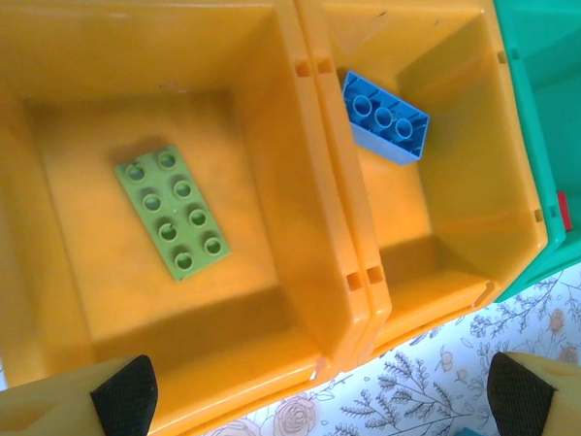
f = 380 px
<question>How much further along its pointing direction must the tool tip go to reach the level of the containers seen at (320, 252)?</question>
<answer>0.076 metres</answer>
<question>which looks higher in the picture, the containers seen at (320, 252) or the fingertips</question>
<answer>The containers seen at (320, 252)</answer>
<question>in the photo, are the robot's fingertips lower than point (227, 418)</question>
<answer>No</answer>
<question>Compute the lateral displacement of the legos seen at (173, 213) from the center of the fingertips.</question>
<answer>Left by 0.073 metres</answer>
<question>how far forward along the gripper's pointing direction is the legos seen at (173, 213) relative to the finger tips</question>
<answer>0.105 metres</answer>
